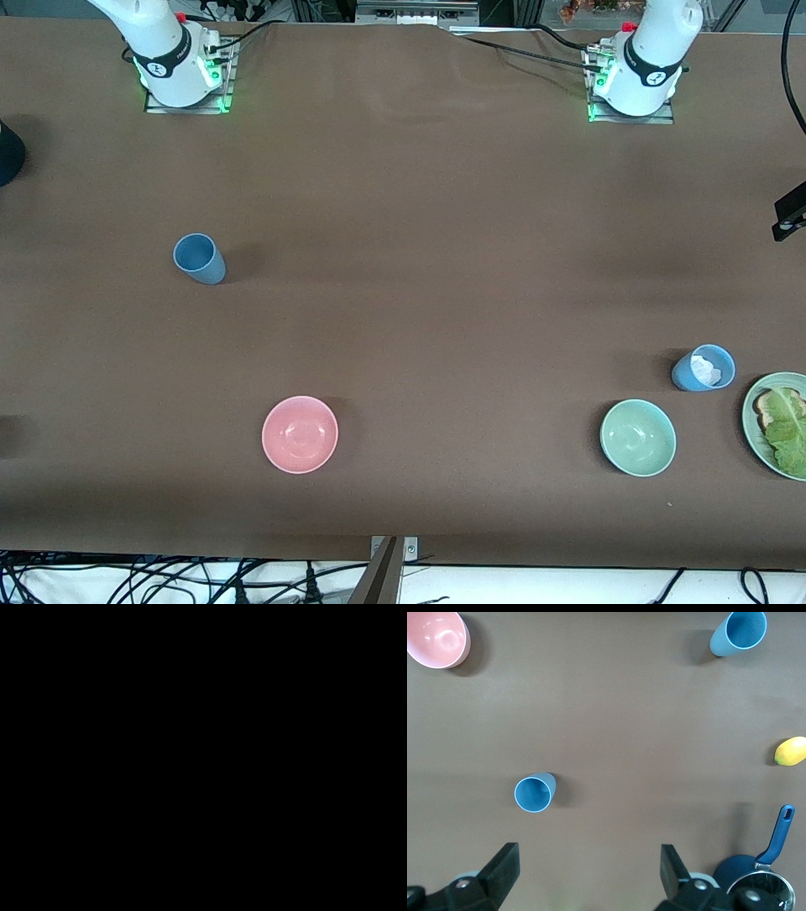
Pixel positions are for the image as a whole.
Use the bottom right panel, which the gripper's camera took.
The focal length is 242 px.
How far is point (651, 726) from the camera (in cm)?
59.1
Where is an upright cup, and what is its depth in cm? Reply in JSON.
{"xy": [535, 792], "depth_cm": 58.1}
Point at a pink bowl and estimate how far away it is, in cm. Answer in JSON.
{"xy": [437, 638], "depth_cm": 54.1}
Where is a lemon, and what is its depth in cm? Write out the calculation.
Pixel: (790, 751)
Edges: (790, 738), (790, 766)
Size in pixels = 766 − 738 = 28 px
Real size ≈ 6.6 cm
Depth = focal length × real size / size in pixels = 242 × 6.6 / 28 = 57.0 cm
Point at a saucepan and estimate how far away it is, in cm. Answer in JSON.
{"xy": [755, 880], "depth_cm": 58.2}
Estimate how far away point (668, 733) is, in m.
0.59
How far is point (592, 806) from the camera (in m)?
0.63
